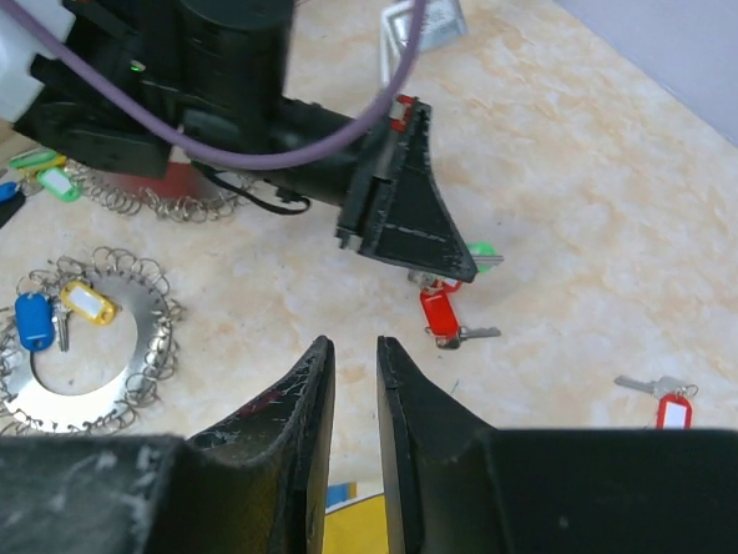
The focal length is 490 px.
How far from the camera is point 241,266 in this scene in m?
0.421

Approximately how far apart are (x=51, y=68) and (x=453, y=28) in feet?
0.694

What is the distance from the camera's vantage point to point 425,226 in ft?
1.033

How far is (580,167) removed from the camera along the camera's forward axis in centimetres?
45.8

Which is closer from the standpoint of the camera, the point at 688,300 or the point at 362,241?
the point at 362,241

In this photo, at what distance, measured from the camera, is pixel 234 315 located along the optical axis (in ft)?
1.321

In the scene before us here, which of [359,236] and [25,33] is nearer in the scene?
[25,33]

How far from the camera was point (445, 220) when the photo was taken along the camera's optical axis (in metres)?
0.317

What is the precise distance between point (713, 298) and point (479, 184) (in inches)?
8.56

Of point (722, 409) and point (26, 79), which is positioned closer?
point (26, 79)

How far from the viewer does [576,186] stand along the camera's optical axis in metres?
0.449

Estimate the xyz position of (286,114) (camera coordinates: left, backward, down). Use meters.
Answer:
(0.046, -0.272, -0.091)

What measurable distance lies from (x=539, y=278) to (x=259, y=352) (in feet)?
0.782

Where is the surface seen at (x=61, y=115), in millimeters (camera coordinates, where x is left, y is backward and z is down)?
(161, -254, -85)

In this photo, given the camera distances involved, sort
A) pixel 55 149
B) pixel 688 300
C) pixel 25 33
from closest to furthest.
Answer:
pixel 25 33, pixel 55 149, pixel 688 300

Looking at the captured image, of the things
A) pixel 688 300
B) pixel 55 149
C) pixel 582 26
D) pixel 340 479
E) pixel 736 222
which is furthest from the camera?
pixel 582 26

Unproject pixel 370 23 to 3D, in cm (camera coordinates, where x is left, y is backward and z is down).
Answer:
(-0.2, -54.6, -28.4)

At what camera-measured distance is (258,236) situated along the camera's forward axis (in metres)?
0.434

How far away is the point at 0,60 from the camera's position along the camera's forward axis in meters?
0.227

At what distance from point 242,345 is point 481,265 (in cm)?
20.7

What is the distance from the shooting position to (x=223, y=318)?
0.401 metres

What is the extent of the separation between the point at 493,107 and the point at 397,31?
24.0 cm

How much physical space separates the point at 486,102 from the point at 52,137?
0.383 m
